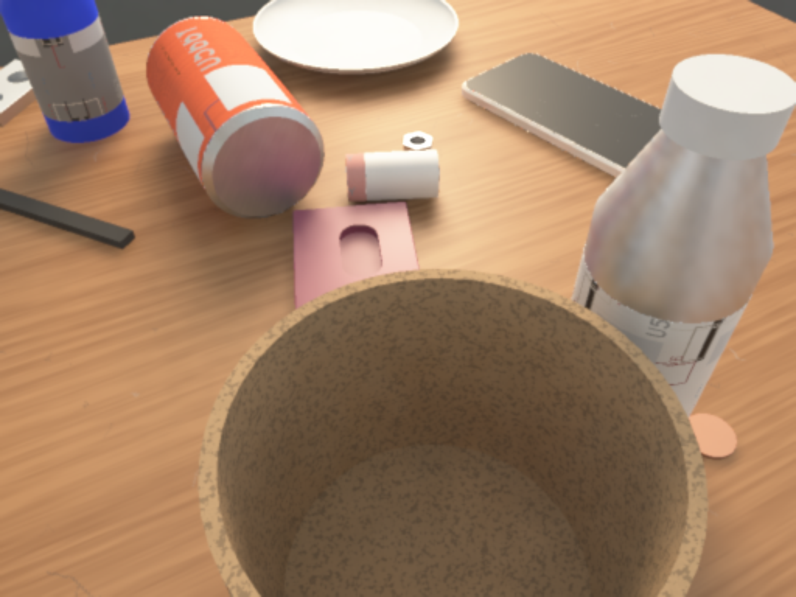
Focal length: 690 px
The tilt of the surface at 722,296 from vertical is 0°.
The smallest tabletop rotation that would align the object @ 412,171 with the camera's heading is 86°.
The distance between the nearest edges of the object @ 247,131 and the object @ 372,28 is 4 cm.
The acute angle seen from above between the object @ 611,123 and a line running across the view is 48°.
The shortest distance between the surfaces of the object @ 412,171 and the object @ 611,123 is 8 cm.
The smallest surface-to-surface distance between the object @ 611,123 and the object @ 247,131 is 13 cm.
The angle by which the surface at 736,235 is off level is 67°.
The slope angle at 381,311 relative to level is 90°.
